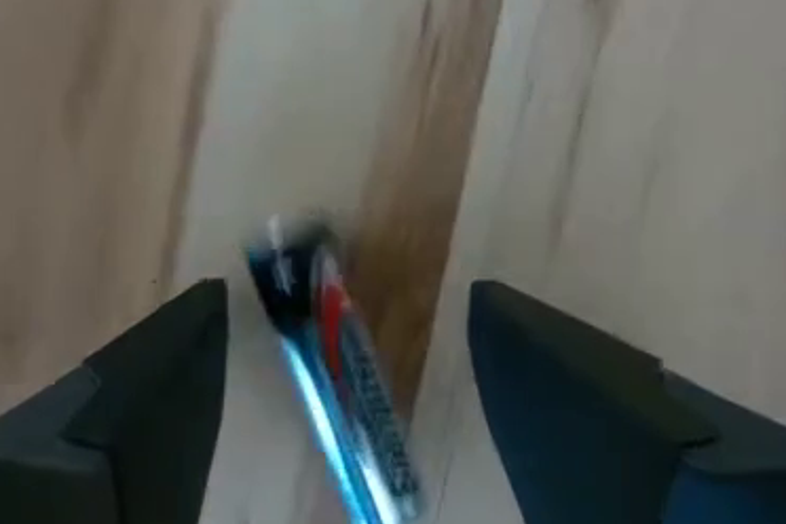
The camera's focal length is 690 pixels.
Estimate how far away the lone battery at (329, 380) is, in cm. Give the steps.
Actual size ≈ 1.3 cm
Edges: (298, 392), (377, 363)
Size in pixels = √((377 − 298)² + (392 − 363)²) = 84 px
Depth = focal length × actual size ÷ size in pixels = 690 × 1.3 ÷ 84 = 10.7 cm
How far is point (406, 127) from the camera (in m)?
0.11
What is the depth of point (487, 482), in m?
0.12
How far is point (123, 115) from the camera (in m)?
0.11
